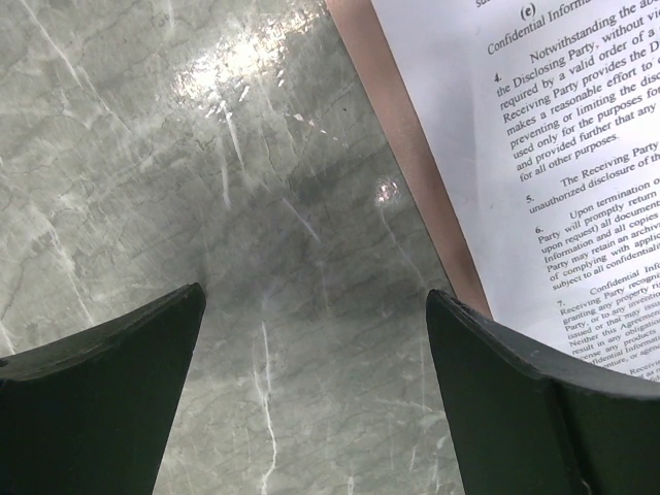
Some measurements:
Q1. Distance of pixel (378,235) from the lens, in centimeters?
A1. 14.5 cm

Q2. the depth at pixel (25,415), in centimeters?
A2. 6.4 cm

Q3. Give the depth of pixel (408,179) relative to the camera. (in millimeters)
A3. 137 mm

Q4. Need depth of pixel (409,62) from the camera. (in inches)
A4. 4.8 in

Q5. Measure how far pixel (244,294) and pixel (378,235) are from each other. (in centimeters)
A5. 5.6 cm

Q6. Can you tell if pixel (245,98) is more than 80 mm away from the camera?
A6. yes

